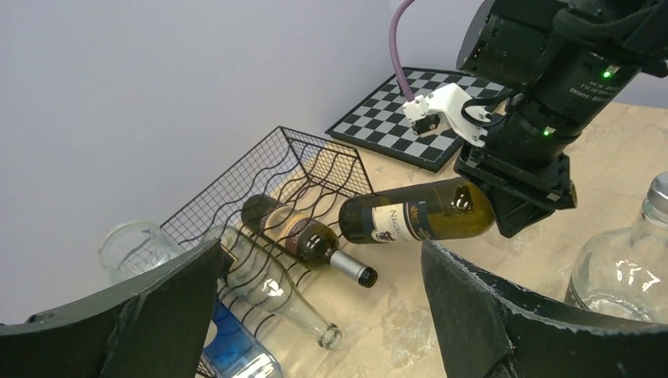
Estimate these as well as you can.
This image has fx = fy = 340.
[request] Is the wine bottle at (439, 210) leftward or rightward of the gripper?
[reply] right
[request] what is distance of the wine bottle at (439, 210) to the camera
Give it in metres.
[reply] 0.398
